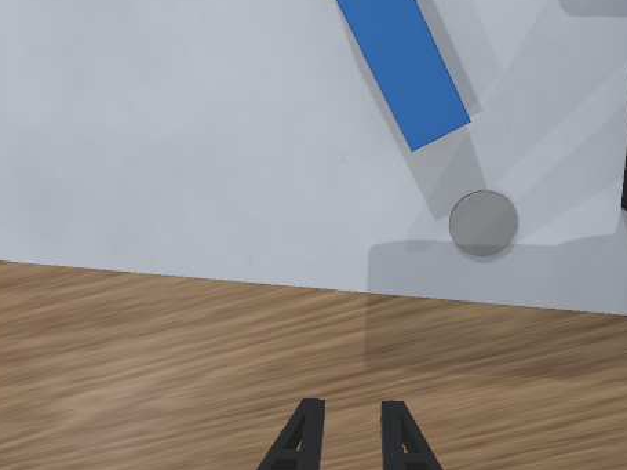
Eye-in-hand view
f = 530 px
point (207, 155) depth - 18.4 centimetres.
the block at (397, 43) z distance from camera - 15.0 centimetres.
point (58, 342)-point (148, 3) closer to camera - Point (148, 3).
dist the coin at (482, 223) to point (148, 3) - 13.1 centimetres.
far object point (590, 458) vs the coin at (482, 223) - Point (590, 458).
